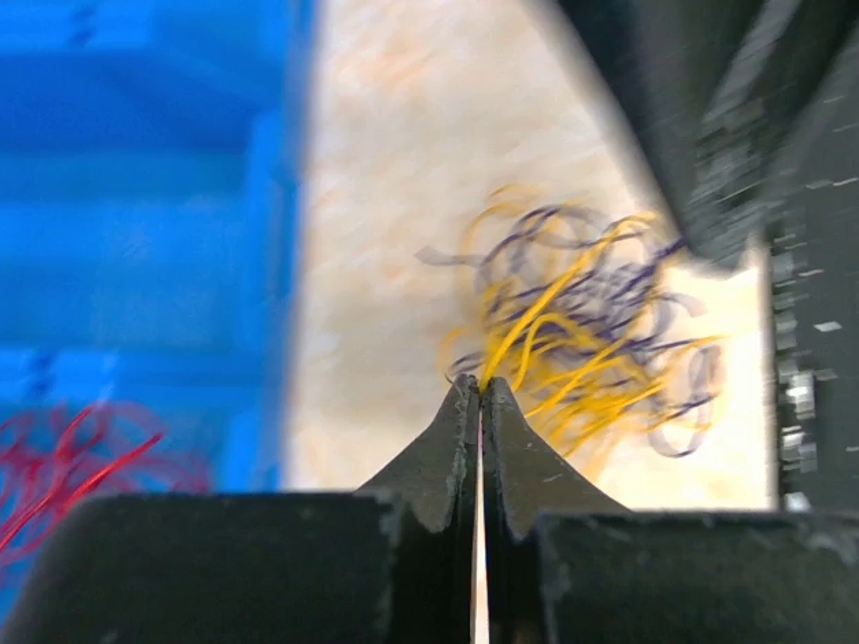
the blue bin located at (99, 106) camera range: 31.0 cm
fingertip-to-blue bin located at (99, 106) lateral offset: 20.4 cm to the left
